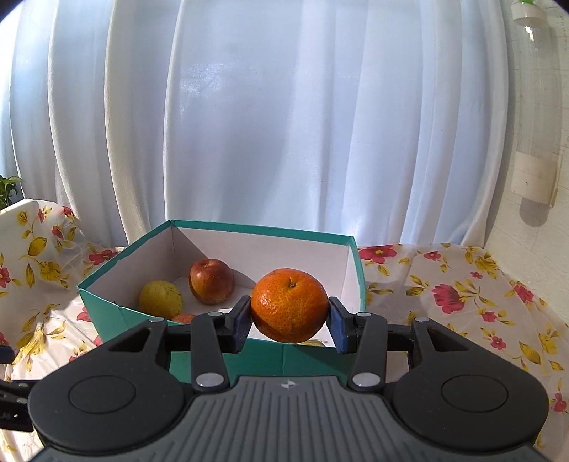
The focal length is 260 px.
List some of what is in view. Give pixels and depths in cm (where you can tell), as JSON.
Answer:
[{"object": "white tube", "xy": [535, 166]}, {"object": "orange mandarin", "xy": [289, 304], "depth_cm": 11.9}, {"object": "small red fruit", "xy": [183, 317]}, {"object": "red apple", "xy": [211, 280], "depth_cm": 35.9}, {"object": "teal box", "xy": [124, 313], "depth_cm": 20.2}, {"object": "yellow fruit", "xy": [161, 297], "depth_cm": 31.5}]

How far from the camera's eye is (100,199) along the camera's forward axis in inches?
20.04

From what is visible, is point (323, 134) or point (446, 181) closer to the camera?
point (323, 134)

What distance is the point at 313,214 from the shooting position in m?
0.524

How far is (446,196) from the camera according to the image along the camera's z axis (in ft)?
1.669

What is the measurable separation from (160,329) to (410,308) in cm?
38.7

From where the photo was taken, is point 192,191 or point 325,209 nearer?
point 192,191

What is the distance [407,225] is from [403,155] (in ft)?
0.519

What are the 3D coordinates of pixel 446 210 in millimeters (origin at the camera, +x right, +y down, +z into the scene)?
(362, -65, 528)

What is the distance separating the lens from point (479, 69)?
1.229 feet

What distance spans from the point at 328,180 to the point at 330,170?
0.021 metres

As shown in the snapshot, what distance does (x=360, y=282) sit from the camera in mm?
261

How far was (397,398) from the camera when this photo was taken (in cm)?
4.7

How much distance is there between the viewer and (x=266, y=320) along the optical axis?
0.120m

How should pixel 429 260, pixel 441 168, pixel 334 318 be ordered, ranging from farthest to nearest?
1. pixel 429 260
2. pixel 441 168
3. pixel 334 318

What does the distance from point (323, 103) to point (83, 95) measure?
1.686ft

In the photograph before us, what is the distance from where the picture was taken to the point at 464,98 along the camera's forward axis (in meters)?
0.402

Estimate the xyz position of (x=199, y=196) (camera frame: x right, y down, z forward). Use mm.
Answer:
(-169, -83, 490)
